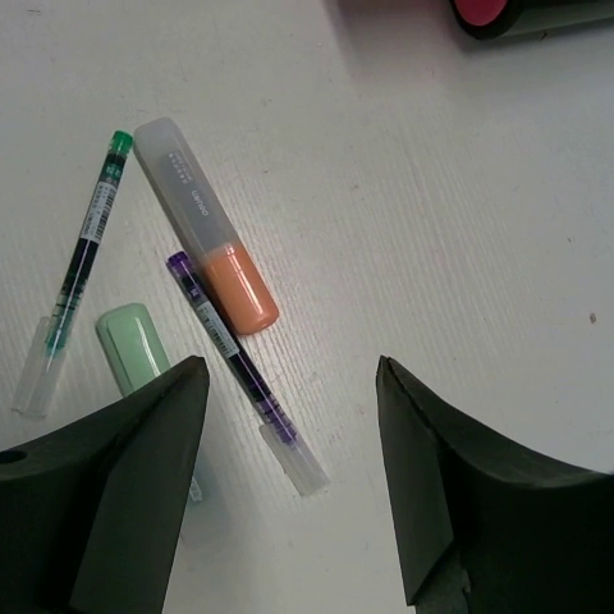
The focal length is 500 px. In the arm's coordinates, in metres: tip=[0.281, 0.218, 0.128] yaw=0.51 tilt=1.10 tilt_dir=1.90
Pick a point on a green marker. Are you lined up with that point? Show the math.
Green marker: at (46, 354)
Going straight down, the gripper lands at: (228, 385)
Gap right in the image: about -0.084 m
Gap up in the image: about 0.012 m
Image right, in the arm's axes = (cos(yaw), sin(yaw)) = (cos(0.51), sin(0.51)) = (0.873, 0.488)
Image up, in the arm's axes = (-sin(yaw), cos(yaw)) = (-0.488, 0.873)
Move = gap right * image right + gap up * image up = -0.084 * (0.873, 0.488) + 0.012 * (-0.488, 0.873) = (-0.079, -0.031) m
Target = tip + move = (0.281, 0.218) + (-0.079, -0.031) = (0.202, 0.187) m
Distance to move = sqrt((-0.079)^2 + (-0.031)^2) = 0.085 m
Lined up (within 0.02 m)? 0.085 >= 0.02, so no
